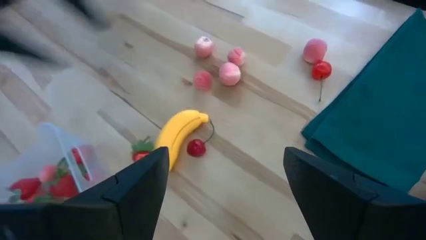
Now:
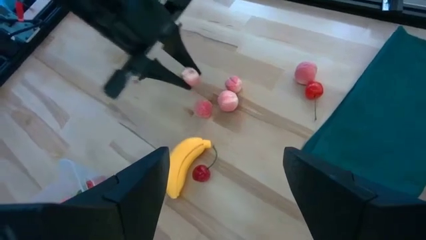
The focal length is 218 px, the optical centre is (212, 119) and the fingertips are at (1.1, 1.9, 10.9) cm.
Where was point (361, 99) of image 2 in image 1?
[368, 84]
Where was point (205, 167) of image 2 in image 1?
[201, 141]
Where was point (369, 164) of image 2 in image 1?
[370, 151]
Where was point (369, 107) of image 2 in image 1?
[376, 93]
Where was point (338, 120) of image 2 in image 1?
[342, 104]
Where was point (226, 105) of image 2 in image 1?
[228, 78]
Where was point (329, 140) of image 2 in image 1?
[331, 123]
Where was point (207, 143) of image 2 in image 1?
[204, 116]
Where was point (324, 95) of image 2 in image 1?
[331, 76]
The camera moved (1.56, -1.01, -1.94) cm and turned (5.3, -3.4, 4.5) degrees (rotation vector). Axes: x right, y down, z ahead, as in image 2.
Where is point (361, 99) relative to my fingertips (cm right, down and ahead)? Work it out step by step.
In image 1: (368, 84)
Lens distortion: small
Without the rotation = (368, 84) rotated by (-5.3, 3.4, -4.5) degrees = (384, 90)
Parallax in x = 384 − 361 = 23 px
Pixels from centre = 384 − 212 = 172 px
Depth = (focal length × move right − pixels from centre × move ahead) / parallax = (218 × 1.56 − 172 × (-1.94)) / 23 = (340.08 − (-333.68)) / 23 = 673.76 / 23 = 29.3 cm
Right of the camera ≈ 20.2 cm
Down from the camera ≈ -2.8 cm
Offset = (right, down, depth) − fingertips = (20.2, -2.8, 29.3) − (1.1, 1.9, 10.9) = (19.1, -4.7, 18.4) cm
Between the fingers? no
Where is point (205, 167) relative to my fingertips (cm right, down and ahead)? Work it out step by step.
In image 1: (201, 141)
Lens distortion: small
Without the rotation = (201, 141) rotated by (-5.3, 3.4, -4.5) degrees = (216, 162)
Parallax in x = 216 − 205 = 11 px
Pixels from centre = 216 − 212 = 4 px
Depth = (focal length × move right − pixels from centre × move ahead) / parallax = (218 × 1.56 − 4 × (-1.94)) / 11 = (340.08 − (-7.76)) / 11 = 347.84 / 11 = 31.6 cm
Right of the camera = (x − centre x) × depth / focal length = (205 − 212) × 31.6 / 218 = -1.0 cm
Down from the camera = (y − centre y) × depth / focal length = (167 − 119) × 31.6 / 218 = 7.0 cm
Offset = (right, down, depth) − fingertips = (-1.0, 7.0, 31.6) − (1.1, 1.9, 10.9) = (-2.1, 5.1, 20.7) cm
Between the fingers? no
